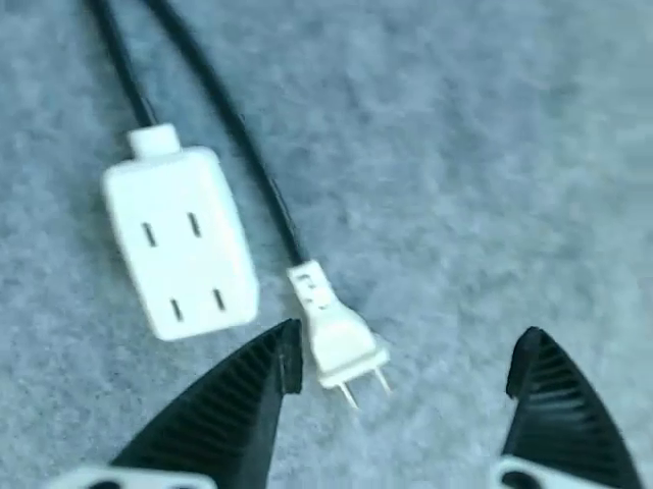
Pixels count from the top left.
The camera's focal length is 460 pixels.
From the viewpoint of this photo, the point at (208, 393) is 3.8 in away.
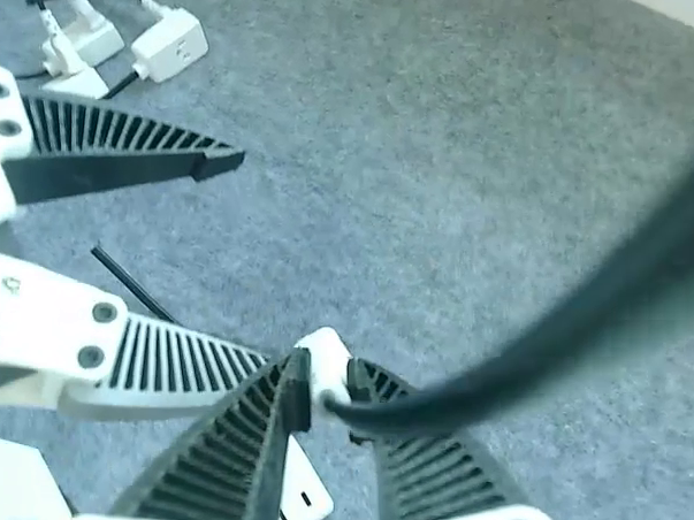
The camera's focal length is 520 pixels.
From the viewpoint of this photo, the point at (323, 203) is 12.5 in away.
